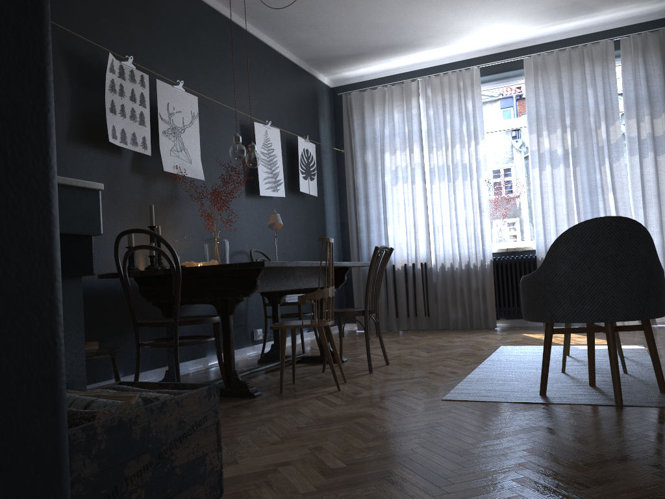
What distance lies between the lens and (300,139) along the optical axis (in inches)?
233

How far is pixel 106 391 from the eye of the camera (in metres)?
1.60

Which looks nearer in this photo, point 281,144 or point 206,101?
point 206,101

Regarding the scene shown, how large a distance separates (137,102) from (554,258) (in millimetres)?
2777

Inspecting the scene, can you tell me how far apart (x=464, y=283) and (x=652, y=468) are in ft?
14.6

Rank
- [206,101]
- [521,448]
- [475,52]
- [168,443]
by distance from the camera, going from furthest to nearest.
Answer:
[475,52] > [206,101] > [521,448] > [168,443]

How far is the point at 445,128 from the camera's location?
6.21m

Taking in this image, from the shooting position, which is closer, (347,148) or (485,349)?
(485,349)

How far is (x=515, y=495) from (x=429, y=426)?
2.50 feet

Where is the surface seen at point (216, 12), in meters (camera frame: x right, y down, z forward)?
(-0.98, -2.08, 4.87)

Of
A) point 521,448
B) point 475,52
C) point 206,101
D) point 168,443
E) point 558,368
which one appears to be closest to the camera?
point 168,443

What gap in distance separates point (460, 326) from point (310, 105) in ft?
9.62

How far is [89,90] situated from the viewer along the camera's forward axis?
11.6 ft

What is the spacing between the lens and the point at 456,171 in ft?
20.3

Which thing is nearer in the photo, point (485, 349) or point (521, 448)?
point (521, 448)

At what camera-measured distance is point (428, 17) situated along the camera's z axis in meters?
5.38

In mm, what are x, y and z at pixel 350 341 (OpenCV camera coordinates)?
(175, 809, 5631)

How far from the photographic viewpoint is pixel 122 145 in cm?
364

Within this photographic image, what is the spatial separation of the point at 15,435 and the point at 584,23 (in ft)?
20.3

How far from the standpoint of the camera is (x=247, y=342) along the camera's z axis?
195 inches

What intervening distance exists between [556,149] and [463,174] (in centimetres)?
95

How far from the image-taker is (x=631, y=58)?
5.53 metres

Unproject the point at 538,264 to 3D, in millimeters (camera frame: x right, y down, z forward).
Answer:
(2096, 55, 5855)
